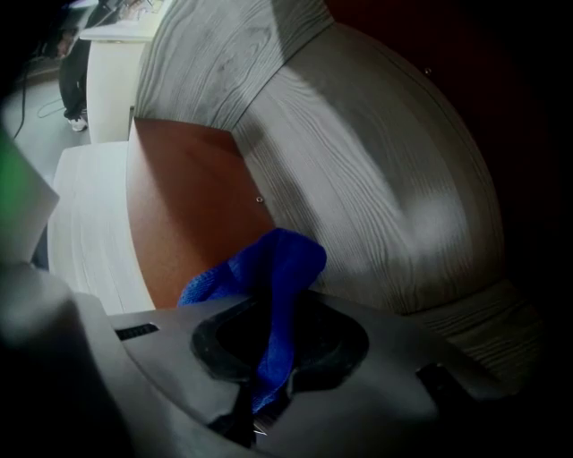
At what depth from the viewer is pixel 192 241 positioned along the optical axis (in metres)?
0.09

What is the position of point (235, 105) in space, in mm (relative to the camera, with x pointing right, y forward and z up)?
(-64, 130, 152)

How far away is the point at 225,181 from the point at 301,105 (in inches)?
4.38

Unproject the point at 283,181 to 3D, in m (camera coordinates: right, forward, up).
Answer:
(-0.003, 0.142, 0.049)

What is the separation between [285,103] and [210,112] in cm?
9.2

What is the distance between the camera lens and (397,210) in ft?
0.29

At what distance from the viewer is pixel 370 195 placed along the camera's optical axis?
99 mm

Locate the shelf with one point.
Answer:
(178, 207)

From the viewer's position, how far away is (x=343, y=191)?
0.11m

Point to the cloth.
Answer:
(277,267)

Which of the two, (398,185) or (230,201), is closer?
(398,185)

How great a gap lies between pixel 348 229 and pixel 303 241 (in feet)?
0.15

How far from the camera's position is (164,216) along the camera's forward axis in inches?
3.26

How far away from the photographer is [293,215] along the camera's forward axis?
14.6 centimetres

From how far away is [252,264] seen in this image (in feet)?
0.33

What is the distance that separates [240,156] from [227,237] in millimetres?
115

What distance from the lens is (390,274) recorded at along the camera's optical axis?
10.1 cm

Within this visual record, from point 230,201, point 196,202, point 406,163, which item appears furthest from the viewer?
point 230,201

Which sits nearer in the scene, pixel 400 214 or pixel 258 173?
pixel 400 214
